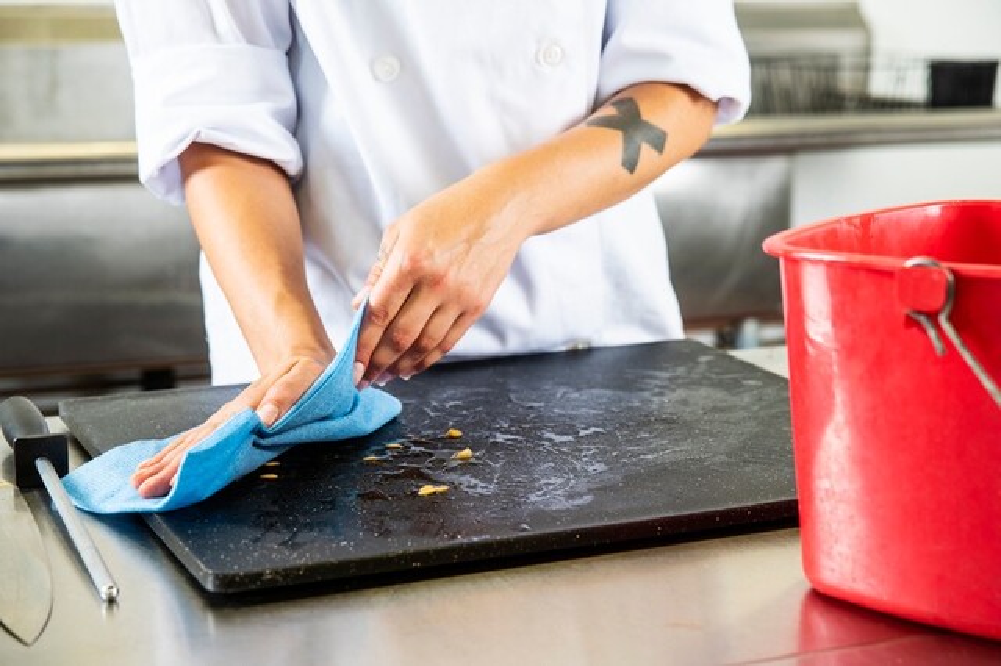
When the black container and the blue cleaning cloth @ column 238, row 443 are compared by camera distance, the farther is the black container.
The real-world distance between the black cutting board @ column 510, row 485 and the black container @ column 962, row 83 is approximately 2.4 m.
